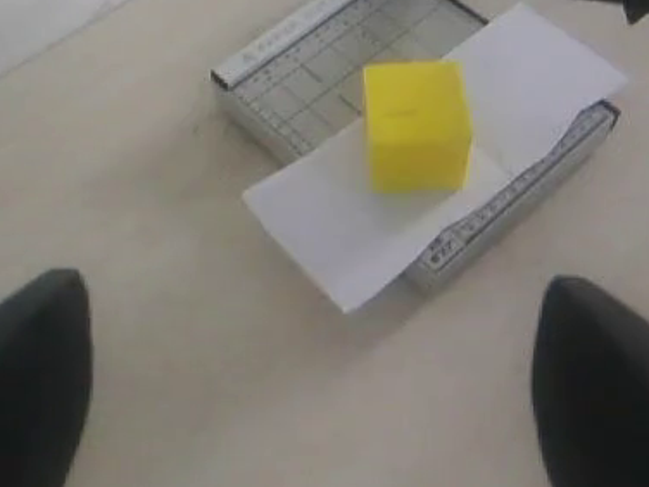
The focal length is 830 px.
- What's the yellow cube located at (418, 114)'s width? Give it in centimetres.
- 6.3 centimetres
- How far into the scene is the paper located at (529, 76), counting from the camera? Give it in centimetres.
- 59.2 centimetres
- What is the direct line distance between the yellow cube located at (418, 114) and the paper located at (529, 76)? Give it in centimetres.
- 12.6 centimetres
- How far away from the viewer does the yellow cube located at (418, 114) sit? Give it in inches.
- 20.0 inches
